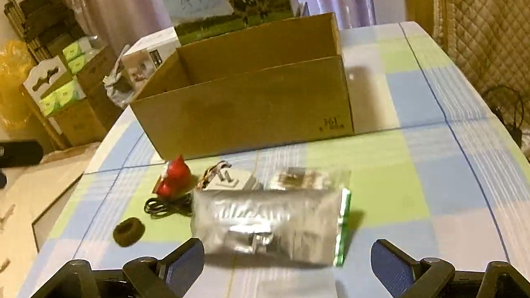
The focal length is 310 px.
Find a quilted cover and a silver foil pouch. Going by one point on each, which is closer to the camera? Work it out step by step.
Quilted cover: at (497, 9), depth ≈ 60.3 cm
Silver foil pouch: at (301, 225), depth ≈ 31.5 cm
Depths: 31.5 < 60.3
Closer to the camera: silver foil pouch
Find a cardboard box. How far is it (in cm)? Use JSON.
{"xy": [268, 84], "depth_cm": 40.8}
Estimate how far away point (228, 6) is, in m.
0.592
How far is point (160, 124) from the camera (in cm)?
47.3
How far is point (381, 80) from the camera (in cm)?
55.5
